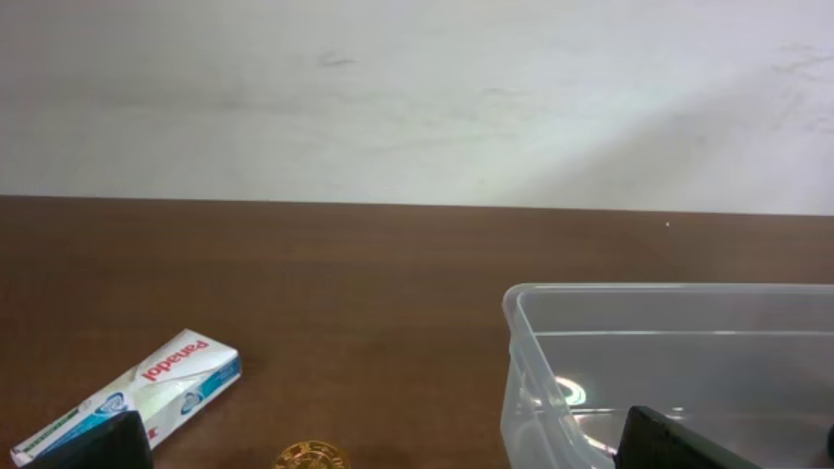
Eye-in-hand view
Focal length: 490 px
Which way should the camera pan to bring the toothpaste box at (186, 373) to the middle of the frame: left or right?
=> left
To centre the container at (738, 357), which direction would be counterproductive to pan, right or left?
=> left
